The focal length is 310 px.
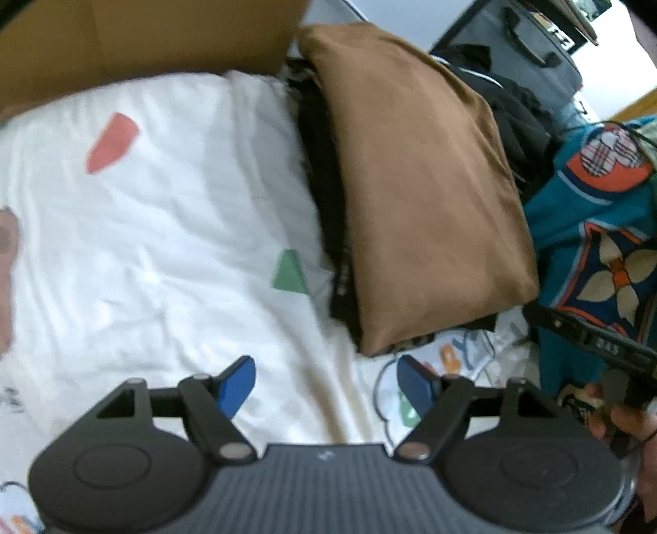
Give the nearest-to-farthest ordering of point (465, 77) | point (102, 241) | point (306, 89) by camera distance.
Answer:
1. point (102, 241)
2. point (306, 89)
3. point (465, 77)

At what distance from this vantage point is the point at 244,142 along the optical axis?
0.263 m

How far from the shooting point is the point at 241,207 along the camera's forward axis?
0.831ft

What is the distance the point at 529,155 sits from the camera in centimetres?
35.8

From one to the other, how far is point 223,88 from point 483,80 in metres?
0.434

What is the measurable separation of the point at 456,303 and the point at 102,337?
28.1cm

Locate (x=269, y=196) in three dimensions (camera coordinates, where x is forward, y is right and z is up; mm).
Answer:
(260, -51, 84)

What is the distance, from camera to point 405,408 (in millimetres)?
262

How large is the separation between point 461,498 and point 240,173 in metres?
0.282

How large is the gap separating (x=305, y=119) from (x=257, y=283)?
0.166 metres

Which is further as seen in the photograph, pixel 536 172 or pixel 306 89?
pixel 536 172

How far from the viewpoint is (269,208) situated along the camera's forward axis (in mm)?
258

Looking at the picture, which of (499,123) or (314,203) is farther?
(499,123)

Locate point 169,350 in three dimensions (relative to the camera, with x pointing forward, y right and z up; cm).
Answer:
(20.8, -12.0, -4.6)

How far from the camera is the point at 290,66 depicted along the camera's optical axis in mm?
259

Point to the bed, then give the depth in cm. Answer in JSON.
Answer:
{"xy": [144, 247], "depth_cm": 21.9}

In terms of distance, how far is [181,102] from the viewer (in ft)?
0.822

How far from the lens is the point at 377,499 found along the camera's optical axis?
0.148ft
